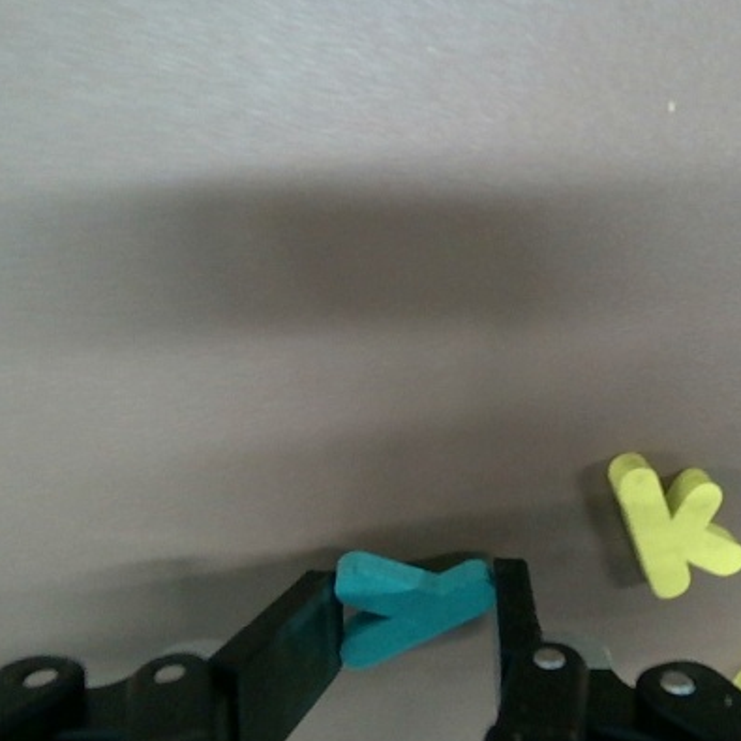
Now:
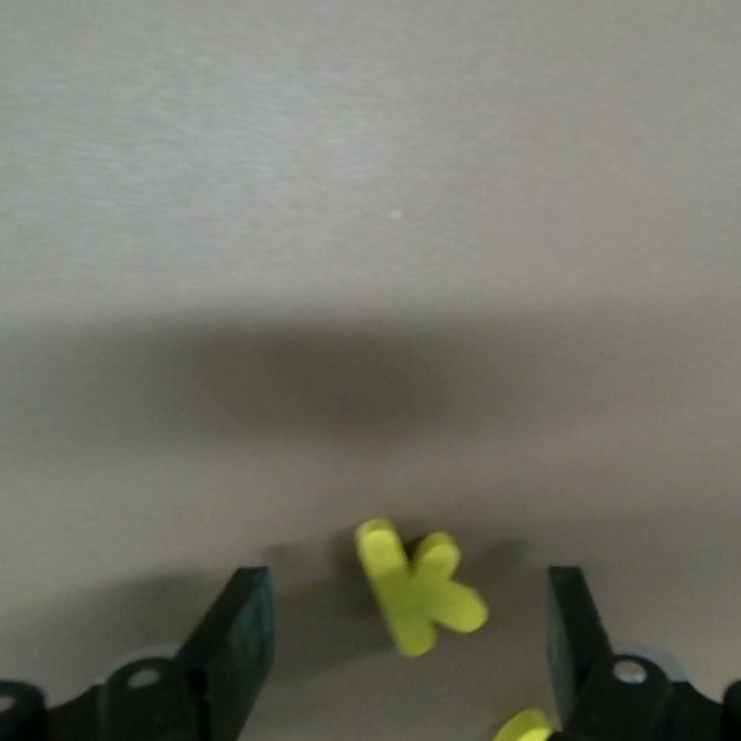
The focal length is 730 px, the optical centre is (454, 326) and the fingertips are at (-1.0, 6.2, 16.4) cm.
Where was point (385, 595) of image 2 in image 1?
[641, 535]
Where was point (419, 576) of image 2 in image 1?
[677, 518]
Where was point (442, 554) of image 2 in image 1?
[703, 495]
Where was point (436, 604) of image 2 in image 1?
[693, 547]
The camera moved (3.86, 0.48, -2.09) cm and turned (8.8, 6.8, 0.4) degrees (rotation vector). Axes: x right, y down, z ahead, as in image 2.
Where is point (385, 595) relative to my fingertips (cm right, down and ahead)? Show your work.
Same point in image 1: (641, 535)
Lens distortion: small
Corrected for the turn = (641, 535) rotated by (-8.8, -6.8, -0.4) degrees = (561, 655)
Parallax in x = 561 - 385 = 176 px
Pixels from centre = 561 - 454 = 107 px
Depth = (focal length * move right - pixels from centre * move ahead) / parallax = (730 * 3.86 - 107 * (-2.09)) / 176 = (2817.8 - (-223.63)) / 176 = 3041.43 / 176 = 17.3 cm
Right of the camera = (x - centre x) * depth / focal length = (385 - 454) * 17.3 / 730 = -1.6 cm
Down from the camera = (y - centre y) * depth / focal length = (595 - 326) * 17.3 / 730 = 6.4 cm
From the fingertips = (right, down, depth) - fingertips = (-1.6, 6.4, 17.3) - (-1.0, 6.2, 16.4) = (-0.6, 0.2, 0.9) cm
Between the fingers? maybe
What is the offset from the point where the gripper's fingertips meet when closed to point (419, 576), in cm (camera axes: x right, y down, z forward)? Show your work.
Same point in image 1: (677, 518)
Lens distortion: small
Corrected for the turn = (677, 518) rotated by (-8.8, -6.8, -0.4) degrees = (596, 635)
Parallax in x = 596 - 419 = 177 px
Pixels from centre = 596 - 454 = 142 px
Depth = (focal length * move right - pixels from centre * move ahead) / parallax = (730 * 3.86 - 142 * (-2.09)) / 177 = (2817.8 - (-296.78)) / 177 = 3114.58 / 177 = 17.6 cm
Right of the camera = (x - centre x) * depth / focal length = (419 - 454) * 17.6 / 730 = -0.8 cm
Down from the camera = (y - centre y) * depth / focal length = (576 - 326) * 17.6 / 730 = 6.0 cm
From the fingertips = (right, down, depth) - fingertips = (-0.8, 6.0, 17.6) - (-1.0, 6.2, 16.4) = (0.2, -0.2, 1.2) cm
Between the fingers? maybe
